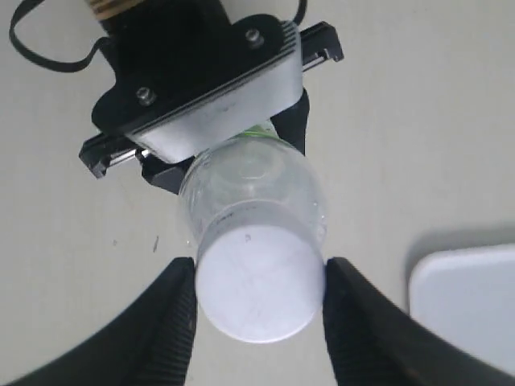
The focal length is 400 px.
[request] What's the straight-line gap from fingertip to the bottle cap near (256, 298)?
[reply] I'd put it at 28 millimetres.
